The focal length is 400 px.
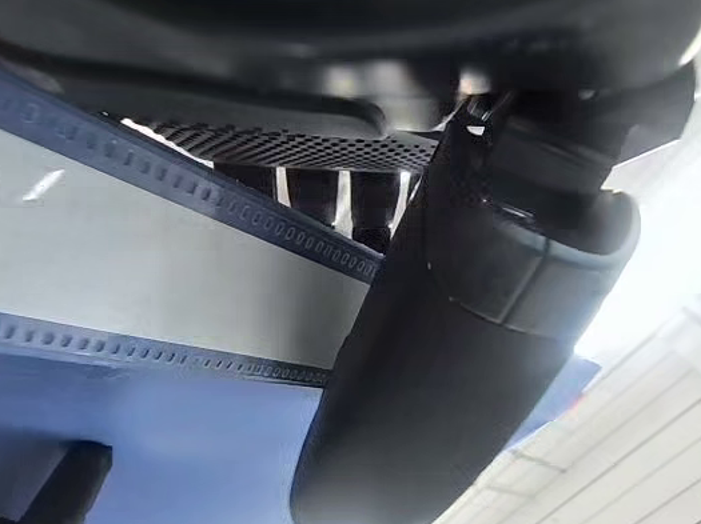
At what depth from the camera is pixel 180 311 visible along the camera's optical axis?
79mm

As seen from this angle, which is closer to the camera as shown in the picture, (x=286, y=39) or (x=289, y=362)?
(x=286, y=39)

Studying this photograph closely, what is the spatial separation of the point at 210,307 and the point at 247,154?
38 mm

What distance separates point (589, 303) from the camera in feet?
0.159

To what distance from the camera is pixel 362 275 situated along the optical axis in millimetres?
95

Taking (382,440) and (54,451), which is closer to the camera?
(382,440)

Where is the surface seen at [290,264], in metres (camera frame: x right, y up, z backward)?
(-0.013, -0.001, -0.086)

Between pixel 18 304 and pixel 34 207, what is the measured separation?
0.017m

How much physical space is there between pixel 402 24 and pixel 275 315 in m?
0.062

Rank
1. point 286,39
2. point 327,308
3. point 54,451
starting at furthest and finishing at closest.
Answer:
point 54,451 > point 327,308 > point 286,39

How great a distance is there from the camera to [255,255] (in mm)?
81

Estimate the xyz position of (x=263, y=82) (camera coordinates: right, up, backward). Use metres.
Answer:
(-0.010, 0.021, -0.051)

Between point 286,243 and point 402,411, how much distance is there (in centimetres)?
4.2

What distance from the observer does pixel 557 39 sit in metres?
0.042

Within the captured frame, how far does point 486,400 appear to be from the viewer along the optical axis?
5.6cm

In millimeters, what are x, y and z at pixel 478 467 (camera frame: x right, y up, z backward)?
(21, -35, -63)

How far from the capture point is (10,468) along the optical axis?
0.496 ft

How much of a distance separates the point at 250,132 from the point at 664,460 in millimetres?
2489

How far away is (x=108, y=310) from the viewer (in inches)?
2.93

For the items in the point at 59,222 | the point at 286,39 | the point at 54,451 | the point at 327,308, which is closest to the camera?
the point at 286,39

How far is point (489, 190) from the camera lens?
4.9 centimetres

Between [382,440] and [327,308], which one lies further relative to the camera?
[327,308]

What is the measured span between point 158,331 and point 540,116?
0.074m
